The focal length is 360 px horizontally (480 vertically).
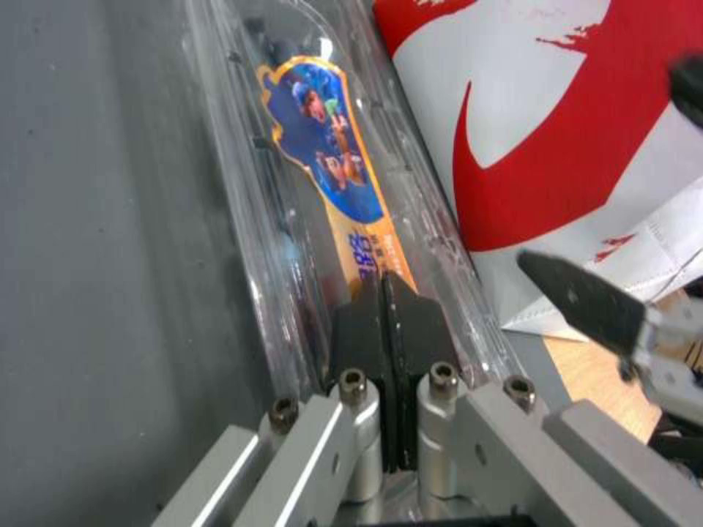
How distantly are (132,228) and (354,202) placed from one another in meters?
0.09

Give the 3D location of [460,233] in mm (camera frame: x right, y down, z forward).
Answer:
(84, -19, 274)

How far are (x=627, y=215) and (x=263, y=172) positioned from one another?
0.19 meters

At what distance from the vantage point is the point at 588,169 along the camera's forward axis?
20.5cm

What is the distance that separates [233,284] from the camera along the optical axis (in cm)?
13.5

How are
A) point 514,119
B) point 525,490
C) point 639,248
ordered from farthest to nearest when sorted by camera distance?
point 514,119
point 639,248
point 525,490

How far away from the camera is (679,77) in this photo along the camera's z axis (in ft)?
0.56

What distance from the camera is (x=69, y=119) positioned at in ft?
0.39

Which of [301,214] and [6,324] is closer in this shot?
[6,324]

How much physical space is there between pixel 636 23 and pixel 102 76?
10.07 inches

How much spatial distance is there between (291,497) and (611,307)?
6.30 inches

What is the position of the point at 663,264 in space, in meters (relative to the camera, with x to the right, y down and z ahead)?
(0.170, -0.001, 0.192)

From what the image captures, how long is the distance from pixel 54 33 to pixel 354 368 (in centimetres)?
14.3

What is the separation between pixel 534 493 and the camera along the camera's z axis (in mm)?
65

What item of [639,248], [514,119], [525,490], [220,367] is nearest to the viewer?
[525,490]

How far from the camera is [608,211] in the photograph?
0.20 meters

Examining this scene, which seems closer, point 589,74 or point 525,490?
point 525,490

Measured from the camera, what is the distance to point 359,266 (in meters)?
0.15

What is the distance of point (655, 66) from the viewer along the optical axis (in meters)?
0.18

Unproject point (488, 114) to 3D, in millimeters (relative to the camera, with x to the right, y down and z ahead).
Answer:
(98, -81, 254)

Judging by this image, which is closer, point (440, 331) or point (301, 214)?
point (440, 331)

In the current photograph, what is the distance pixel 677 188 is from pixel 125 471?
246 mm

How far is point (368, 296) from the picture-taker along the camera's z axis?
0.13m
